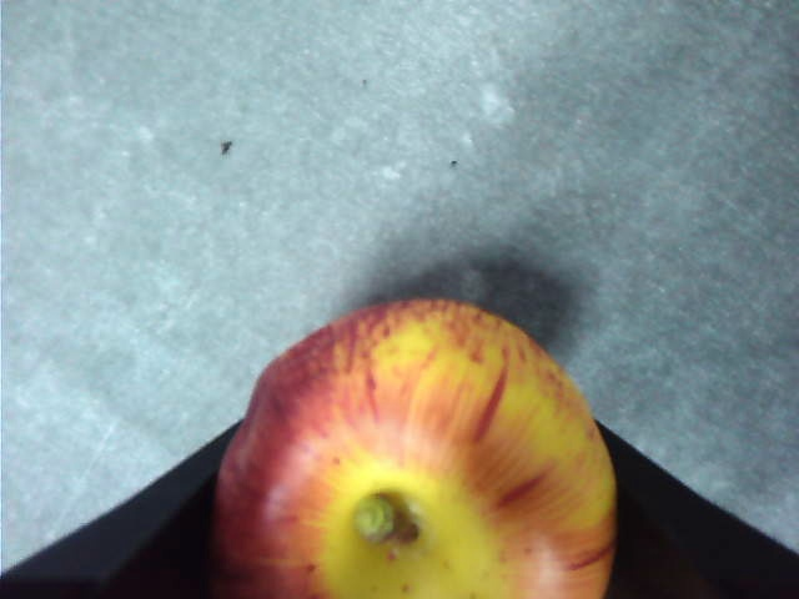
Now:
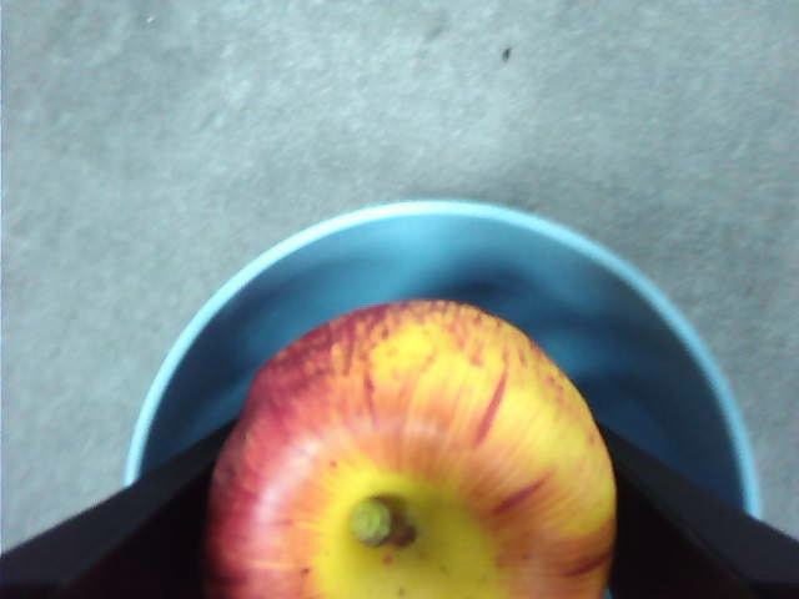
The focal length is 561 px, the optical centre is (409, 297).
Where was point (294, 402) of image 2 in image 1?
moved
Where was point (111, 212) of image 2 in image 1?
out of view
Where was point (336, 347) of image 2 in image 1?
moved
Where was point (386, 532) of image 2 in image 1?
moved
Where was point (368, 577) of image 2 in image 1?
moved
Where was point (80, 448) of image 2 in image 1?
out of view
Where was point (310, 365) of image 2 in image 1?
moved
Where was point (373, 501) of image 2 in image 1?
moved
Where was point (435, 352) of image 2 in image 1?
moved
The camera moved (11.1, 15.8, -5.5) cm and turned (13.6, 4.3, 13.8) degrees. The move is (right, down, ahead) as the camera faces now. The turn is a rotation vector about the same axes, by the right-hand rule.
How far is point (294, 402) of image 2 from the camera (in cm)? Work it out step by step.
In image 1: it moved, so can't triangulate
Depth by eye: about 7.8 cm
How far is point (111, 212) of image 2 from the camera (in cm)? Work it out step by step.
In image 1: out of view, so can't triangulate
Depth by eye: about 17.7 cm
